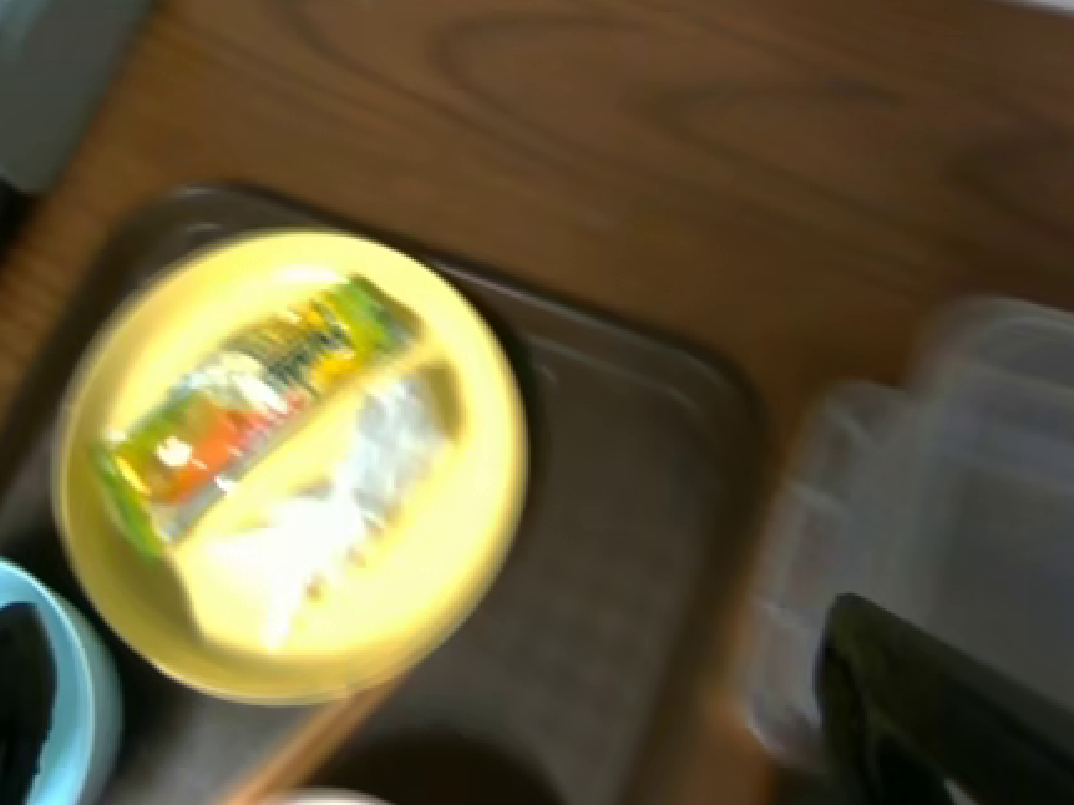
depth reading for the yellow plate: 302 millimetres
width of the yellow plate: 188 millimetres
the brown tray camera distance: 296 millimetres
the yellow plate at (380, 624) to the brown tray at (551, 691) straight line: 68 millimetres
